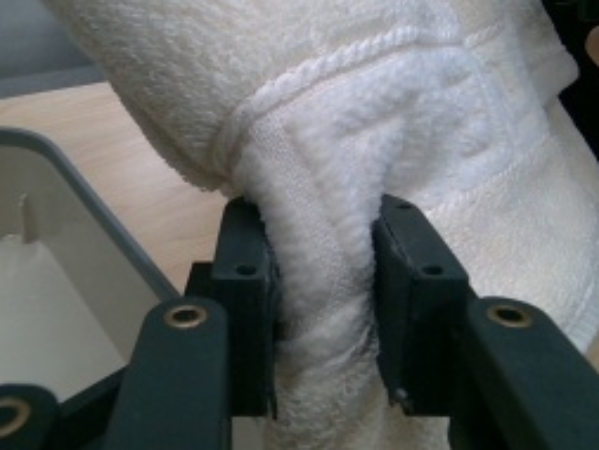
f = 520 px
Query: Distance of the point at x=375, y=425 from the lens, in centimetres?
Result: Maybe 9.4 cm.
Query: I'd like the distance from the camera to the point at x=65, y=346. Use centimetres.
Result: 30.4 cm, roughly.
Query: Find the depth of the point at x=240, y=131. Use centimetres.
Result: The point at x=240, y=131 sits about 8.6 cm away.
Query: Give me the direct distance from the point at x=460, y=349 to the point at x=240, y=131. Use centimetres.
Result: Roughly 4.8 cm.
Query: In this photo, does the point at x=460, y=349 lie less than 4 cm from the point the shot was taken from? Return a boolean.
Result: False
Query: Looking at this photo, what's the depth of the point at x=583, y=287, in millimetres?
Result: Looks like 149 mm.
